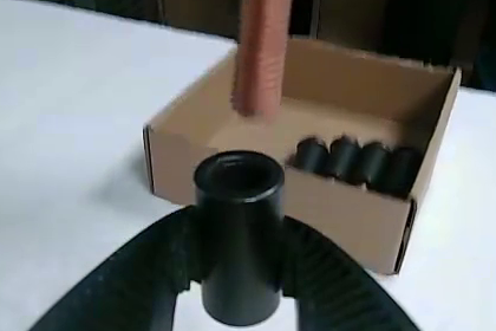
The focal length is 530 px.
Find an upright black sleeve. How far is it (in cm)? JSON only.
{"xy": [237, 232], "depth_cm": 11.9}
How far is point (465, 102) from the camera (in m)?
0.447
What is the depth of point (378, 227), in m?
0.281
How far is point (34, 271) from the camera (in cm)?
27.9
